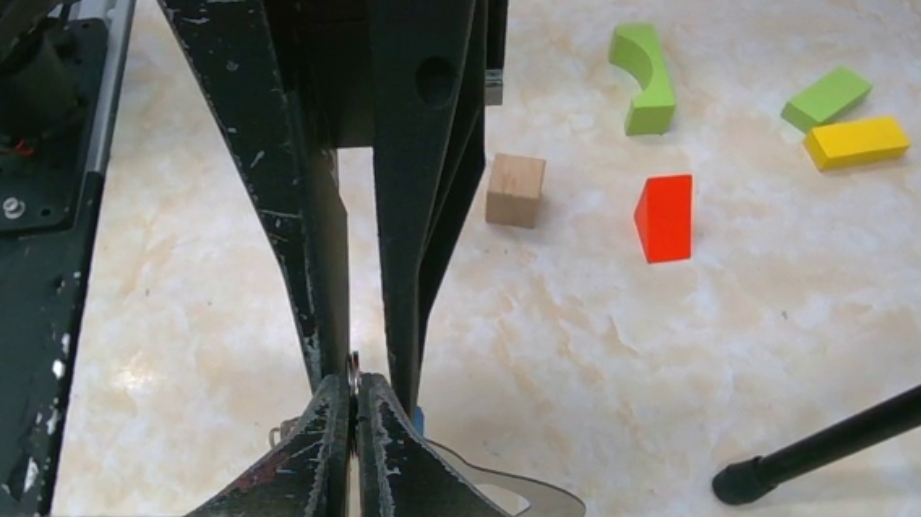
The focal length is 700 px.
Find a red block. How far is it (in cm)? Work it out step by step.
Pixel: (665, 203)
Edge pixels: (663, 177), (663, 261)
Span in pixels = 261 - 177 = 84 px
Actual span ≈ 4.8 cm
Distance = focal length · actual span / span in pixels = 700 · 4.8 / 84 = 40.0 cm
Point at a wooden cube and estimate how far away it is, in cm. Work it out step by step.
Pixel: (516, 170)
Edge pixels: (510, 224), (519, 155)
Span in pixels = √((519 - 510)² + (224 - 155)²) = 70 px
Actual span ≈ 4.0 cm
Distance = focal length · actual span / span in pixels = 700 · 4.0 / 70 = 40.0 cm
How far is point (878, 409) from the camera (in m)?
0.27
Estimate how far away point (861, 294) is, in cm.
38.2
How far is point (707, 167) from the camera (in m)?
0.43
